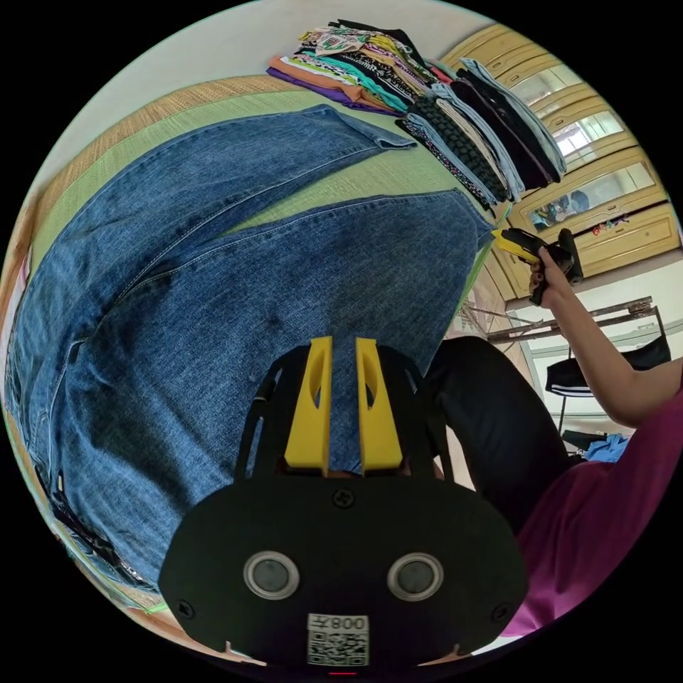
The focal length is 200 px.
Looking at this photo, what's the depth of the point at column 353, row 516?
4.3 centimetres
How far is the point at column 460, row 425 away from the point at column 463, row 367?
10.8 centimetres
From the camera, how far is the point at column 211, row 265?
18.8 centimetres
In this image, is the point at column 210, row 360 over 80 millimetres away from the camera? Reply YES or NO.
YES
